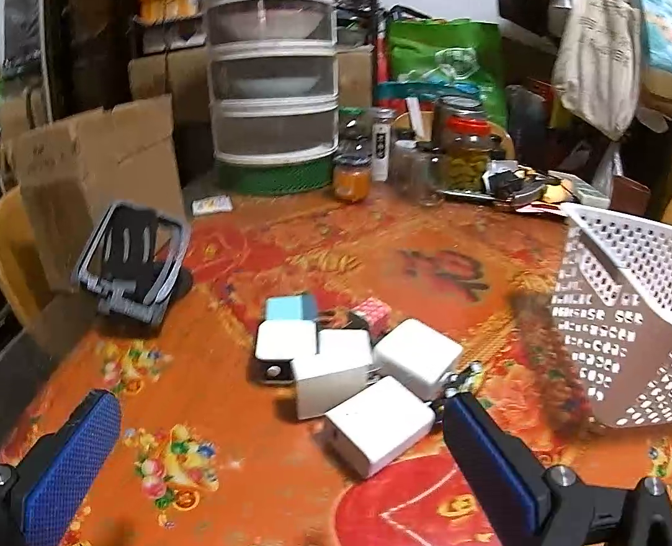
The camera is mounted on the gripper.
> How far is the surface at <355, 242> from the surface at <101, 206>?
Roughly 33.0 cm.
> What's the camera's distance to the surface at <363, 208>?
Roughly 63.9 cm.
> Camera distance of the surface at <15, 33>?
Roughly 91.3 cm.
